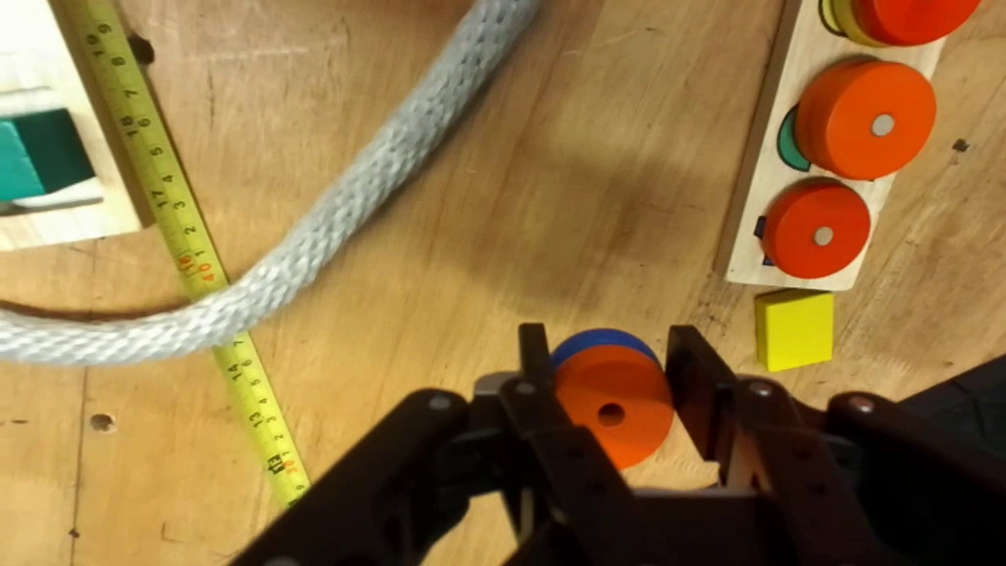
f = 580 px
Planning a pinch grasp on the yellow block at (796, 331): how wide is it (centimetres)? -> 3.1 centimetres
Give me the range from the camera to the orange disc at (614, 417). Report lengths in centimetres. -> 16.5 centimetres
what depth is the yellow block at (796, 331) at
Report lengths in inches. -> 9.5 inches
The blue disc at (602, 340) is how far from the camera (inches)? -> 6.6 inches
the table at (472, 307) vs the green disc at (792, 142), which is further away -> The table
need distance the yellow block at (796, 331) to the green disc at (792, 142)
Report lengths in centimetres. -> 8.1 centimetres
